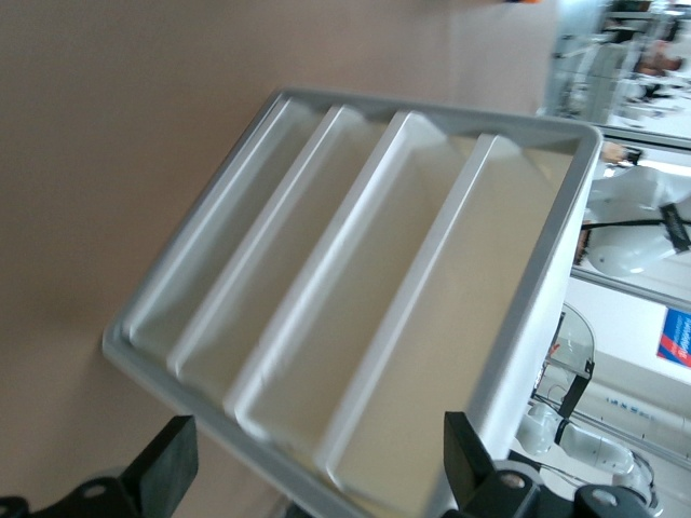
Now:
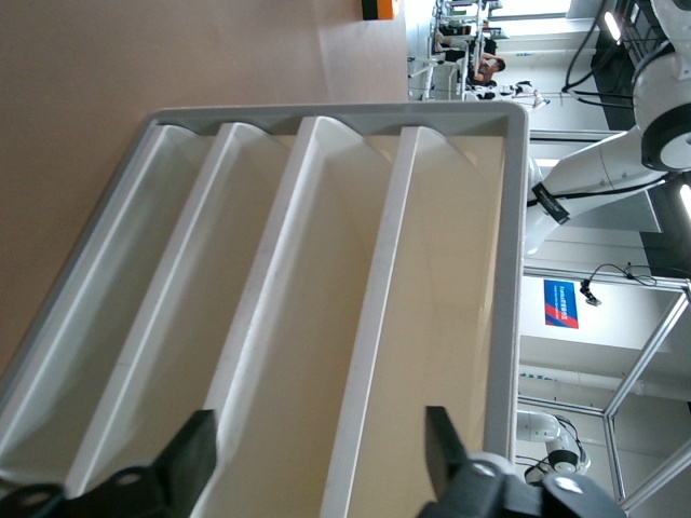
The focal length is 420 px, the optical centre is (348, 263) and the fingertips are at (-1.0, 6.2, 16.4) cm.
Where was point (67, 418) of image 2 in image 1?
[178, 314]
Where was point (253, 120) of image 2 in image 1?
[357, 106]
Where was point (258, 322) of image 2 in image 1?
[320, 278]
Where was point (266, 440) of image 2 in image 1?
[308, 370]
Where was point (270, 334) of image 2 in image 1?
[328, 289]
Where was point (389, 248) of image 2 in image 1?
[437, 240]
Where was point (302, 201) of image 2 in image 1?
[381, 182]
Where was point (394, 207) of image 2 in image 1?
[452, 205]
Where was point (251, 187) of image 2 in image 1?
[344, 162]
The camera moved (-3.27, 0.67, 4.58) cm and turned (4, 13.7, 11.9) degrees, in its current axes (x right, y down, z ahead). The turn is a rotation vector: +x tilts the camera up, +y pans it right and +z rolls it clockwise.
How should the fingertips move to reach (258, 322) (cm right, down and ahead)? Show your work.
Same point in image 1: (320, 278)
Lens distortion: small
Corrected for the turn = (320, 278) rotated by (-4, -13.7, -11.9) degrees = (223, 325)
Disparity in x = 223 - 258 = -35 px
Pixels from centre = 223 - 348 = -125 px
Depth = (focal length × move right - pixels from centre × move ahead) / disparity = (420 × (-3.27) - (-125) × 4.58) / (-35) = (-1373.4 - (-572.5)) / (-35) = -800.9 / (-35) = 22.9 cm
Right of the camera = (x - centre x) × depth / focal length = (258 - 348) × 22.9 / 420 = -4.9 cm
Down from the camera = (y - centre y) × depth / focal length = (322 - 263) × 22.9 / 420 = 3.2 cm
Offset = (right, down, depth) - fingertips = (-4.9, 3.2, 22.9) - (-1.0, 6.2, 16.4) = (-3.9, -3.0, 6.5) cm
Between the fingers? no
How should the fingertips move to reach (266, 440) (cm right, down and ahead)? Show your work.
Same point in image 1: (308, 370)
Lens distortion: small
Corrected for the turn = (308, 370) rotated by (-4, -13.7, -11.9) degrees = (229, 425)
Disparity in x = 229 - 266 = -37 px
Pixels from centre = 229 - 348 = -119 px
Depth = (focal length × move right - pixels from centre × move ahead) / disparity = (420 × (-3.27) - (-119) × 4.58) / (-37) = (-1373.4 - (-545.02)) / (-37) = -828.38 / (-37) = 22.4 cm
Right of the camera = (x - centre x) × depth / focal length = (266 - 348) × 22.4 / 420 = -4.4 cm
Down from the camera = (y - centre y) × depth / focal length = (440 - 263) × 22.4 / 420 = 9.4 cm
Offset = (right, down, depth) - fingertips = (-4.4, 9.4, 22.4) - (-1.0, 6.2, 16.4) = (-3.4, 3.2, 6.0) cm
Between the fingers? no
